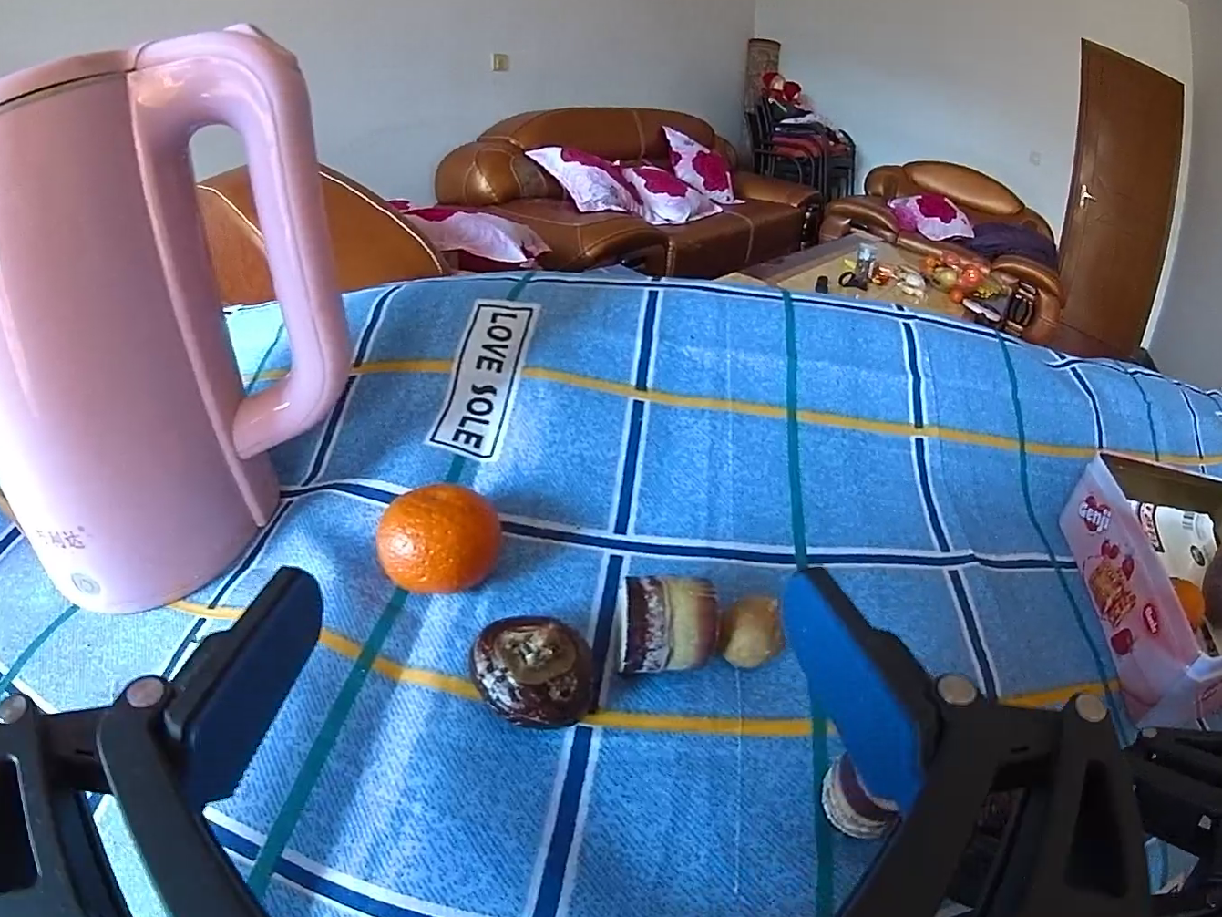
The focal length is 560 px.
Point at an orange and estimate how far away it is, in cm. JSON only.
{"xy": [436, 540], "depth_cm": 18.8}
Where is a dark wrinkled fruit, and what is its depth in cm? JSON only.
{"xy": [532, 672], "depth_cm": 15.5}
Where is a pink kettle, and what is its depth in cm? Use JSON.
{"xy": [77, 305], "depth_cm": 13.4}
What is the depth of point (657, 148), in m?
2.710
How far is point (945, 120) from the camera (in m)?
2.786
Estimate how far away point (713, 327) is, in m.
0.292
